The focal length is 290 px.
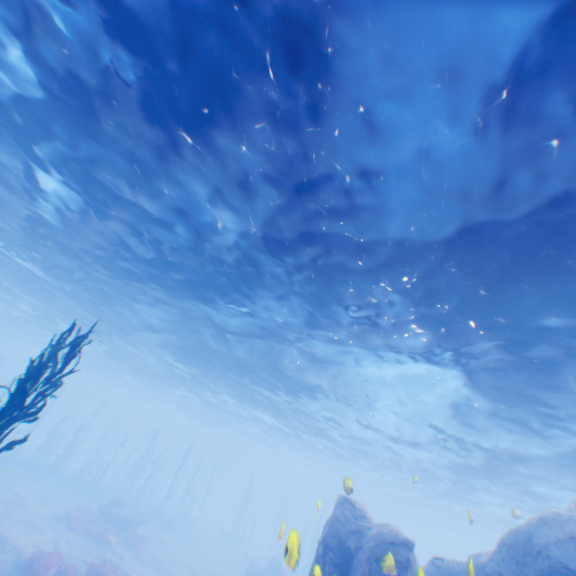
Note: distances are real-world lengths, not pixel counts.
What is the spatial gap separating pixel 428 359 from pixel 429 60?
10889 millimetres

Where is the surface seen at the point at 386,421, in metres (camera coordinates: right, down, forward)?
(6.95, 9.42, 20.30)

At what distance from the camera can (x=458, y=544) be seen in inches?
2751

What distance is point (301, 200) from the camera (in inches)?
328

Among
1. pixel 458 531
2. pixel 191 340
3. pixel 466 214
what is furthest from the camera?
pixel 458 531

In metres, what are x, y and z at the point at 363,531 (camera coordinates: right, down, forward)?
(2.38, 7.71, 9.12)

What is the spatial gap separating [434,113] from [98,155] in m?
10.1

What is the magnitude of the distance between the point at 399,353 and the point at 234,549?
1507 inches

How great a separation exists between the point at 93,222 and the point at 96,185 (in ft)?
8.99

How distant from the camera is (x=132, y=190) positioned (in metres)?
10.4

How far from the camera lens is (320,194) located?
799cm

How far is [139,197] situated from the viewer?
10586 mm

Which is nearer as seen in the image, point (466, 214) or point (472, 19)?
point (472, 19)

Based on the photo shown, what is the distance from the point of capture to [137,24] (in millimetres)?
6250

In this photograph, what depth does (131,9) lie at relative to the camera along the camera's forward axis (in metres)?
6.06

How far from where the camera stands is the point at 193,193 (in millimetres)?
9562

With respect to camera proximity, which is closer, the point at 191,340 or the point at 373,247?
the point at 373,247

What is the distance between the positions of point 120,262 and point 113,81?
31.5 feet

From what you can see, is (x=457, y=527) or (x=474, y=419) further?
(x=457, y=527)

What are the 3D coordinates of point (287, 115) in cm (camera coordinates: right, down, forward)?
(-1, -399, 667)

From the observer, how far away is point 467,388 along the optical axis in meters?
13.3

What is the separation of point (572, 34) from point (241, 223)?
8.25m

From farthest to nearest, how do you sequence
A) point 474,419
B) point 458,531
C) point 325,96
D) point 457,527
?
point 458,531
point 457,527
point 474,419
point 325,96
